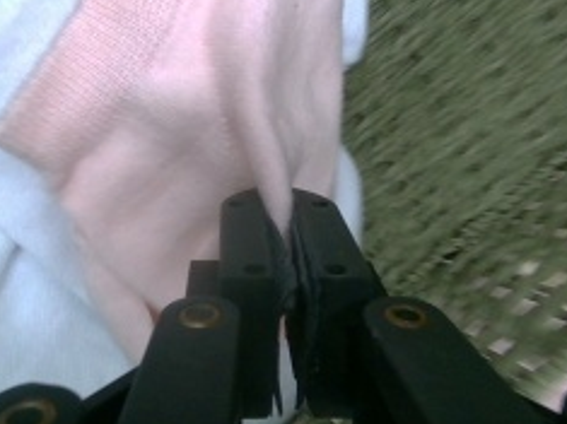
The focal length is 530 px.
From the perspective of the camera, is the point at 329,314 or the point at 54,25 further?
the point at 54,25

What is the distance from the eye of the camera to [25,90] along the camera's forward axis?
0.111 metres

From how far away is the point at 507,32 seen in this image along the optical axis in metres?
0.184

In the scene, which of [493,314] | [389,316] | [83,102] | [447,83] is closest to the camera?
[389,316]

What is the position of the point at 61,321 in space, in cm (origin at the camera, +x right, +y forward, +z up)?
(-5.9, 13.3, -2.9)

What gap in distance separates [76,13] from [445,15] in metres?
0.126

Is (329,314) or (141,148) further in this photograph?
(141,148)

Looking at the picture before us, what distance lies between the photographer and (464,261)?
0.588ft

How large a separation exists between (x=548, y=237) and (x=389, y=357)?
0.119 meters

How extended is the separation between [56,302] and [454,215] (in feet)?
0.435

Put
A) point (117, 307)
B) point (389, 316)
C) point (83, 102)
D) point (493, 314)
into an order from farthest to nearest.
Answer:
point (493, 314)
point (117, 307)
point (83, 102)
point (389, 316)

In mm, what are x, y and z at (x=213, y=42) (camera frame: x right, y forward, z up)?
(-14, 102, 34)

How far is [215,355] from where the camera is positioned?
6.4cm

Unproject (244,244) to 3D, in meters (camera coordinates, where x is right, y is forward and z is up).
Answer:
(-0.007, 0.088, -0.005)

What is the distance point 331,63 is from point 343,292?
0.245 ft

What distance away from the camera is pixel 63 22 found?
98 millimetres

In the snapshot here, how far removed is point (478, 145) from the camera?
7.37 inches

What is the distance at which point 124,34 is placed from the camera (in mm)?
96

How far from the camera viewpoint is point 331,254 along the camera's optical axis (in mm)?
87

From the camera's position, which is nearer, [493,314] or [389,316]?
[389,316]

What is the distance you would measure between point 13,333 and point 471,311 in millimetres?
125

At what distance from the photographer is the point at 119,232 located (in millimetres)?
112

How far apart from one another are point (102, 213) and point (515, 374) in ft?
0.331
